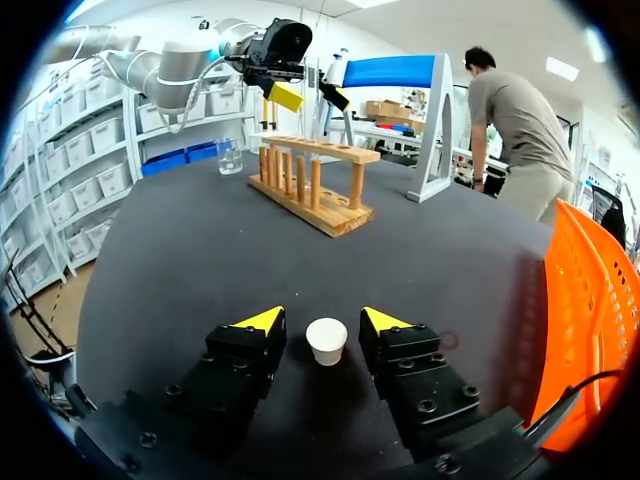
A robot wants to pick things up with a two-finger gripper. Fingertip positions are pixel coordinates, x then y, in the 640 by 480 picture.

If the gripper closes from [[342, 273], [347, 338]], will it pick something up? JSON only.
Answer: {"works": false, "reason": "finger_hits_object"}

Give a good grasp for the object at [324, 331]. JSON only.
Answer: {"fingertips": [[289, 346], [364, 349]]}

